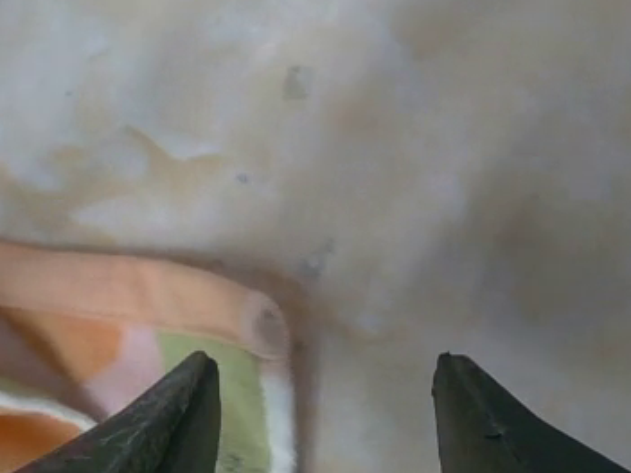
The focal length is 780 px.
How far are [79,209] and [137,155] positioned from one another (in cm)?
2.2

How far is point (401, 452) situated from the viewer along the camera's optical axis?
0.544ft

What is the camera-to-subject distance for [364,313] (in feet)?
0.55

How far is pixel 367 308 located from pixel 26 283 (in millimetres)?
90

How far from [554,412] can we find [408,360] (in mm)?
31

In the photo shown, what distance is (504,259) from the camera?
0.15m

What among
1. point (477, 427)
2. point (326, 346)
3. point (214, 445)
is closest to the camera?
point (477, 427)

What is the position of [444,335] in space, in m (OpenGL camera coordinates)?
(0.027, -0.021, -0.160)

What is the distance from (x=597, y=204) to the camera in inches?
5.74

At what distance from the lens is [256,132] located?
0.570 feet

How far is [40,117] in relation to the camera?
0.20 m

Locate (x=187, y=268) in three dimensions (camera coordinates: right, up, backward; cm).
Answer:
(-2.9, -0.8, -18.0)

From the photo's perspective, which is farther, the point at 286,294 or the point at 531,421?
the point at 286,294

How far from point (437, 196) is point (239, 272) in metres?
0.05

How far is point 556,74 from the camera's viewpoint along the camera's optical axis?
0.15m

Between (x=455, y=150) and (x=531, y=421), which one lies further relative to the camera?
(x=455, y=150)

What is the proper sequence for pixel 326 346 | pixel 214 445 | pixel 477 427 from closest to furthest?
pixel 477 427 < pixel 214 445 < pixel 326 346

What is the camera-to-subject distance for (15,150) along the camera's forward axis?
0.662ft

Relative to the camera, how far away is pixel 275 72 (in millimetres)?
171

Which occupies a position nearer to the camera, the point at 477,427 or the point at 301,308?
the point at 477,427

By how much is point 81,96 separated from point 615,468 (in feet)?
0.50

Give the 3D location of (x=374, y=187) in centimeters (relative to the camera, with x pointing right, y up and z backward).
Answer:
(1.3, 1.0, -16.4)
